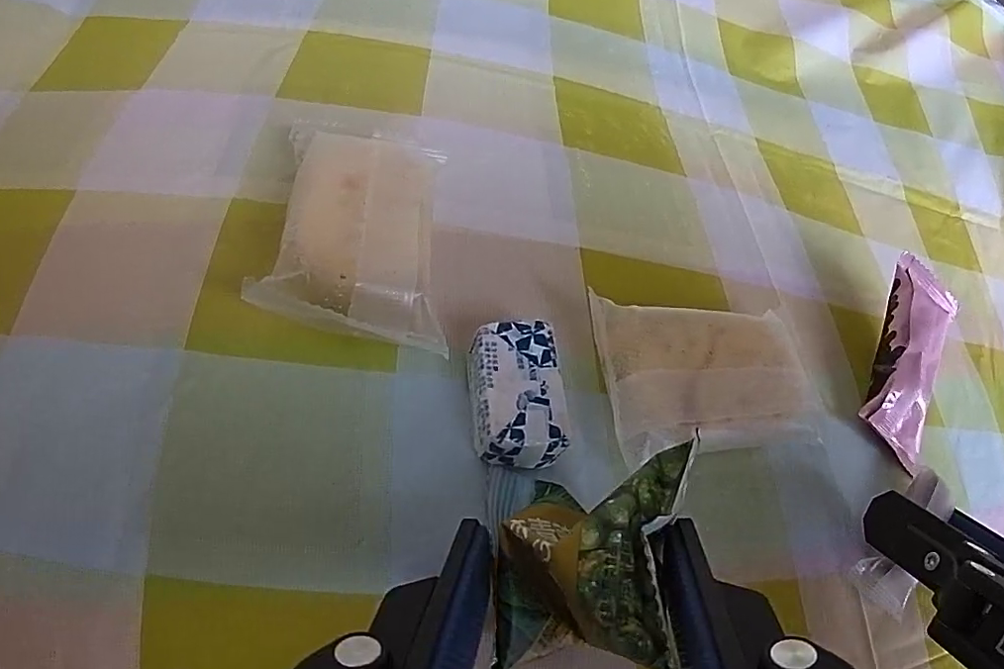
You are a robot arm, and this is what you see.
For a 5cm opening, is the small blue-and-white candy pack narrow enough? (Y/N) -> Y.
Do you think the small blue-and-white candy pack or the pink packet near (919,313) is closer to the camera? -> small blue-and-white candy pack
how far between the green packet near (577,576) and the pink packet near (919,313)
In centimeters, please. Just the number. -> 18.9
Can you estimate how long the small blue-and-white candy pack is, in centimeters? Just the number. -> 3.7
So how far away from us is the green packet near (577,576) in this picture, in centimeters? Just the number. -> 11.1
